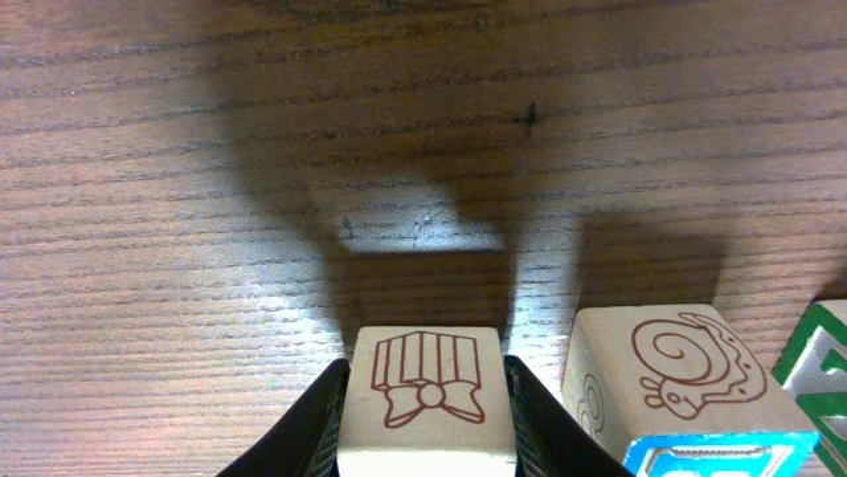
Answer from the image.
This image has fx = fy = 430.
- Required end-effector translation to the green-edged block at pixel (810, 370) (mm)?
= right by 86 / up by 6 / forward by 2
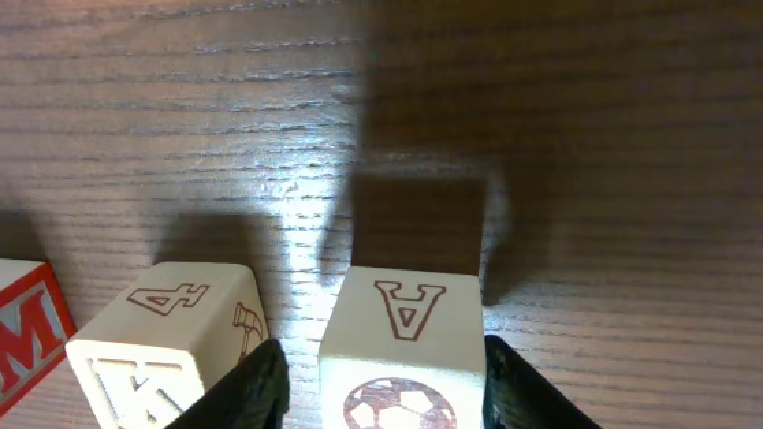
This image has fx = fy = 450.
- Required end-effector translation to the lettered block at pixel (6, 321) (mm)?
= left by 93 / up by 0 / forward by 17
